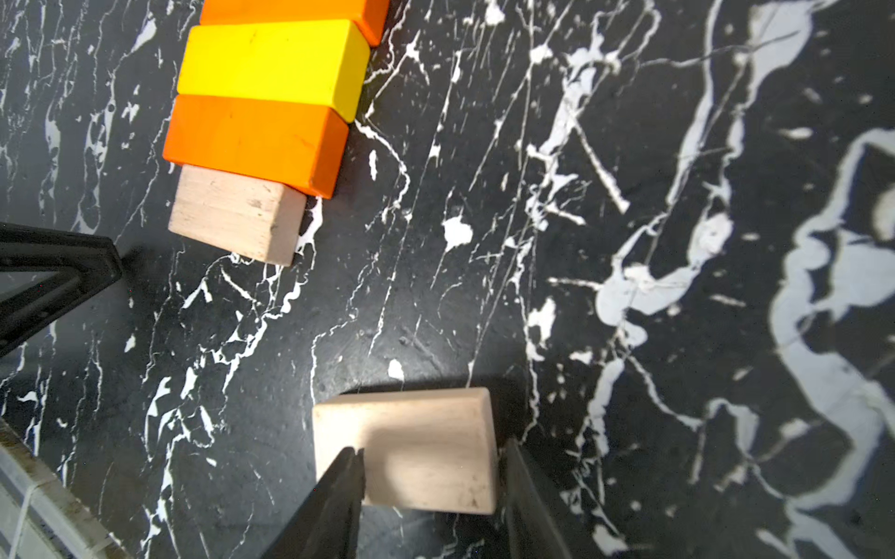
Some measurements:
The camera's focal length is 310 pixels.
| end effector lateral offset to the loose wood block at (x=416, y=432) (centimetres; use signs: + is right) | -0.6 |
